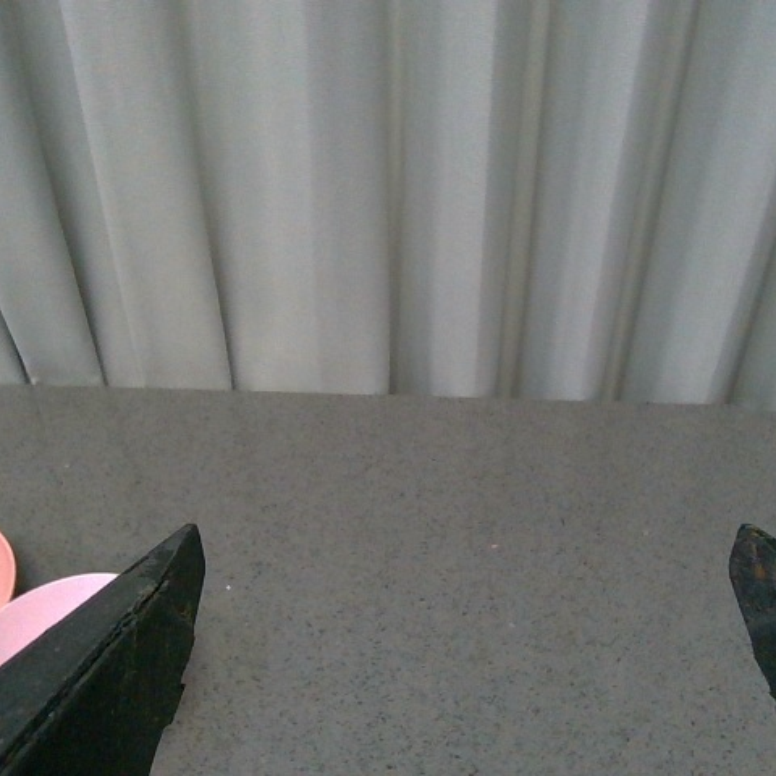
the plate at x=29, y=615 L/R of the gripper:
Left
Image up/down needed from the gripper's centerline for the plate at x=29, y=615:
Down
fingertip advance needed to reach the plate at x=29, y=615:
7.4 inches
